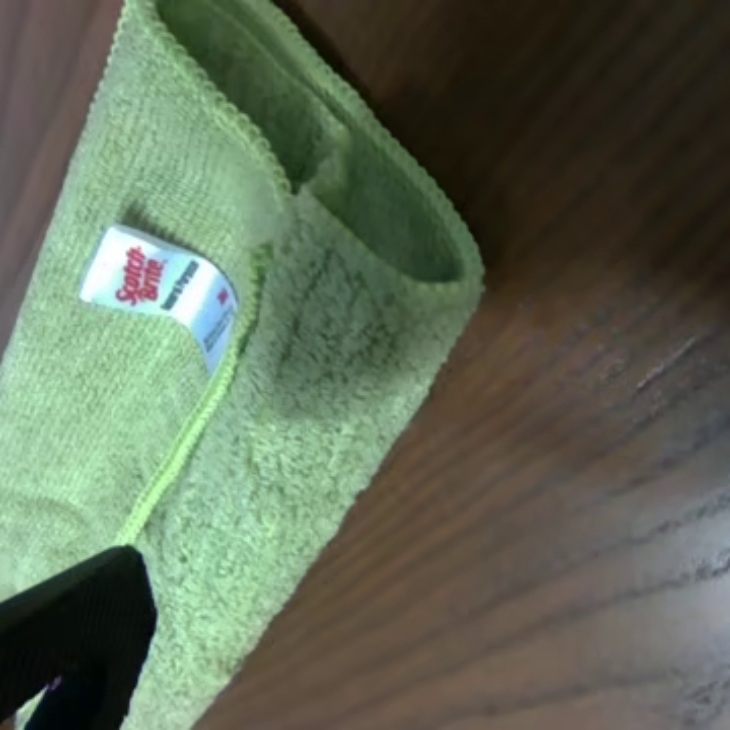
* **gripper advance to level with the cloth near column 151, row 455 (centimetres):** 7
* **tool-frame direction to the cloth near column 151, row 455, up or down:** down
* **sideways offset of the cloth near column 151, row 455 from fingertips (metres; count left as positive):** 0.08
